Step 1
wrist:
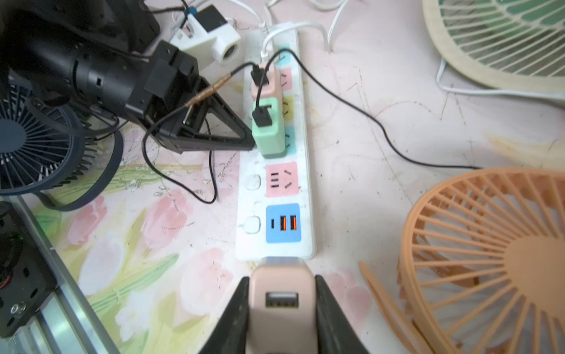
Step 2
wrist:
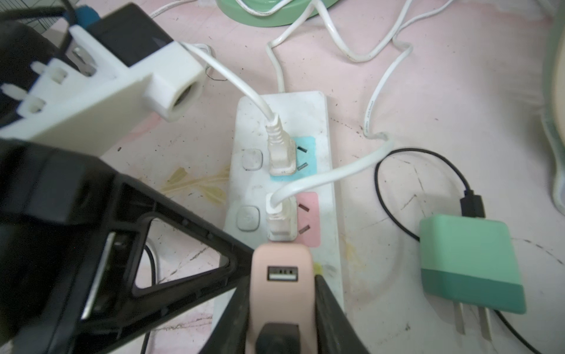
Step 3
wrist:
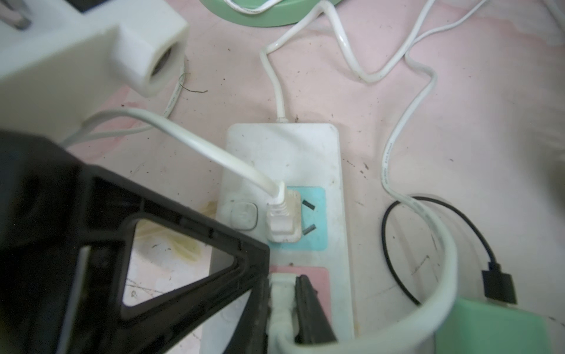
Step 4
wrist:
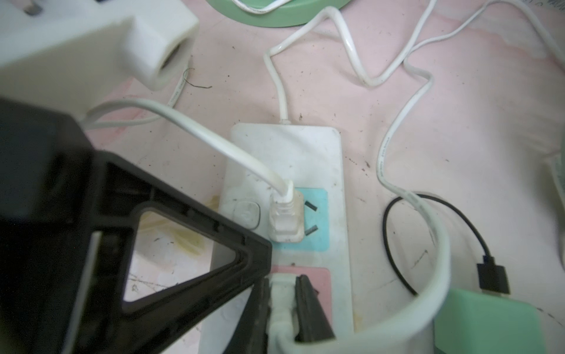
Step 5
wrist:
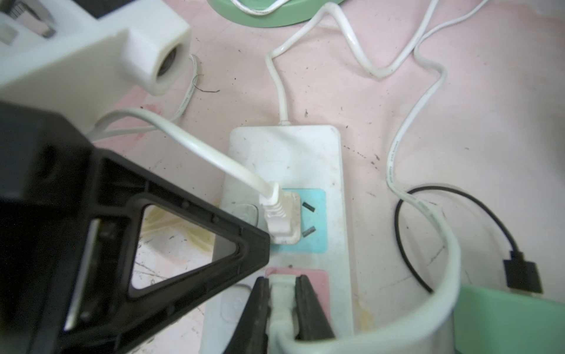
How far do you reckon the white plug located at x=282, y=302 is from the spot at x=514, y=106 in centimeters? 22.1 cm
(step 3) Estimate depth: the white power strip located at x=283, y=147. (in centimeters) 14.7 cm
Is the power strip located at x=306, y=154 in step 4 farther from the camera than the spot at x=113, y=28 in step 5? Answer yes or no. Yes
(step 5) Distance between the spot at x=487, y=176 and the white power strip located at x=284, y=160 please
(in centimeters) 14.5 cm
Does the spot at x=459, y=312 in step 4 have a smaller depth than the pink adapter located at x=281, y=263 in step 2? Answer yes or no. No
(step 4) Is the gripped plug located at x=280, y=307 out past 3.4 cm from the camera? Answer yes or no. Yes
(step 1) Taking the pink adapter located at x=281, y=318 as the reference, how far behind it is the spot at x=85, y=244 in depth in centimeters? 18.6 cm
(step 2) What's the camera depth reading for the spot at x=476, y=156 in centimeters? 16.2 cm
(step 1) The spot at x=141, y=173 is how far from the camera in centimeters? 28.6 cm
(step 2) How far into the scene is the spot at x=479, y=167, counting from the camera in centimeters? 15.8 cm
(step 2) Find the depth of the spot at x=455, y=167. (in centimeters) 15.7 cm
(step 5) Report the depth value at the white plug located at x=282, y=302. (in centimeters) 8.0 cm
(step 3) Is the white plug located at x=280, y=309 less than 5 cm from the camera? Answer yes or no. No
